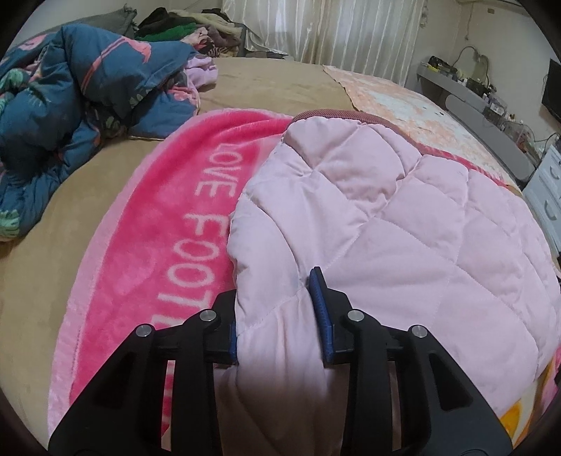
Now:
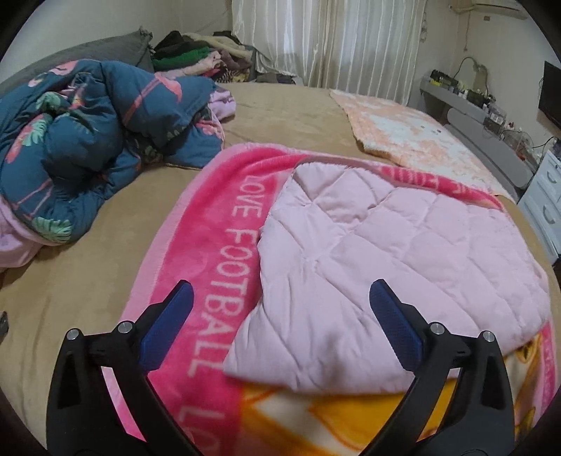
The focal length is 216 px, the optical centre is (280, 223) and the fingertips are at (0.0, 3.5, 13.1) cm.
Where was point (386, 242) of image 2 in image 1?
[431, 233]
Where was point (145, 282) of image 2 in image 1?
[82, 290]
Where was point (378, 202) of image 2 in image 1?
[407, 171]
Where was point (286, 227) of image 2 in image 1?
[269, 214]
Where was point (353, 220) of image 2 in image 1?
[379, 196]
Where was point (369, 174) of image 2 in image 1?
[391, 133]
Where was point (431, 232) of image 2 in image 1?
[483, 216]
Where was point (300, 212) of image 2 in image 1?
[293, 186]
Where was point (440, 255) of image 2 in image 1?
[501, 252]
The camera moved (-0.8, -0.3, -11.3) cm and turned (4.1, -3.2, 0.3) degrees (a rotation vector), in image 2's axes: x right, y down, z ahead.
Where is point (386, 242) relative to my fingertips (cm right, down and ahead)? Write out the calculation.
In image 1: (431, 233)
Lens distortion: too large to triangulate
Estimated depth ~ 21.5 cm
Right of the camera ~ 11.6 cm
Down from the camera ~ 2.1 cm
From the fingertips = (right, down, depth) - fingertips = (11.6, 2.1, 21.5) - (0.0, 3.5, 13.1) = (11.6, -1.4, 8.4) cm
Would the fingertips close on that exact spot? no
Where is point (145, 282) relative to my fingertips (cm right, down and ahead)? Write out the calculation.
In image 1: (82, 290)
Lens distortion: too large to triangulate
Estimated depth ~ 27.8 cm
Right of the camera ~ -20.8 cm
Down from the camera ~ 9.2 cm
From the fingertips = (right, down, depth) - fingertips = (-20.8, 9.2, 27.8) - (0.0, 3.5, 13.1) = (-20.8, 5.7, 14.7) cm
Would the fingertips close on that exact spot? no
